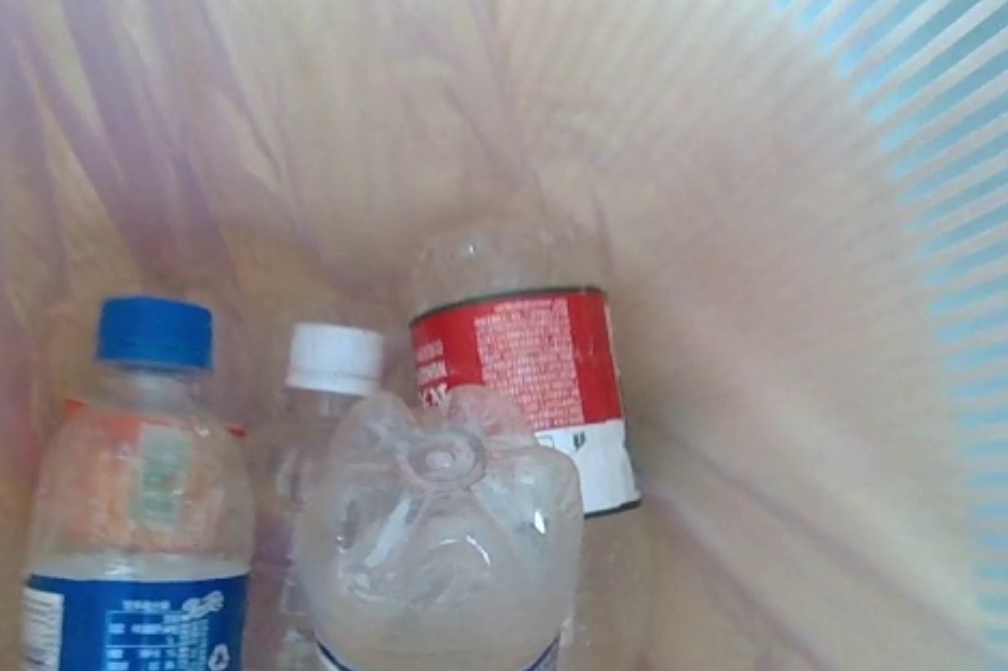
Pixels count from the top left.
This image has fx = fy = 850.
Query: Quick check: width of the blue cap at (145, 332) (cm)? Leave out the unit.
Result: 1.8
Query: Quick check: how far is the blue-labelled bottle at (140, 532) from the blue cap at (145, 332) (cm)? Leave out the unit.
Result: 5.4
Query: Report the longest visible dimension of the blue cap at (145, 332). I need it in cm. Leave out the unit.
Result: 2.9
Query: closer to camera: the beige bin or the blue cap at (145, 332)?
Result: beige bin
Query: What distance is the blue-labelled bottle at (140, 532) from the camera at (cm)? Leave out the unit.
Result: 20.8
